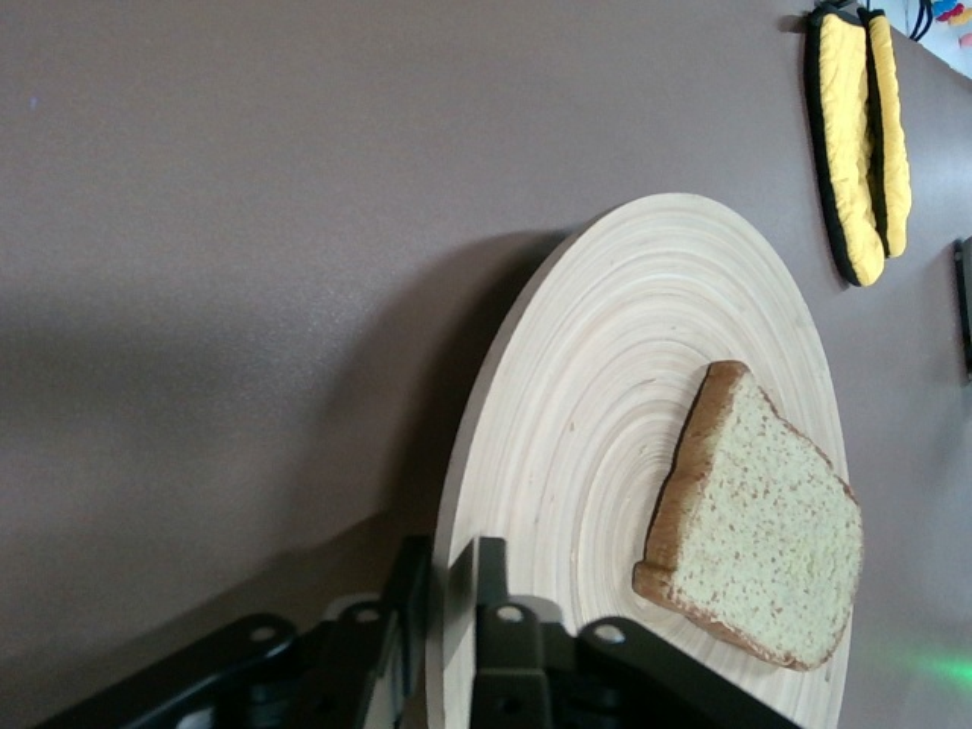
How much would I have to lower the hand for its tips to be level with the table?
approximately 2.7 cm
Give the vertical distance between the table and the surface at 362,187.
approximately 0.0 cm
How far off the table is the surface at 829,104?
approximately 1.6 cm
